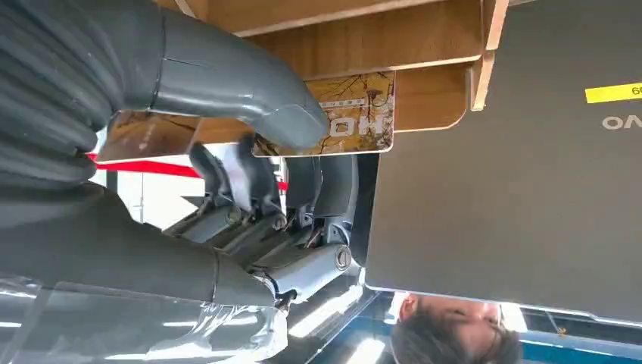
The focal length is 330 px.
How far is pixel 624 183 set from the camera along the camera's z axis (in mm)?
175

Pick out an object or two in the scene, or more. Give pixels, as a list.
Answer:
- card (356, 114)
- wooden divider (363, 39)

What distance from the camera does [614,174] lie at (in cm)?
17.8
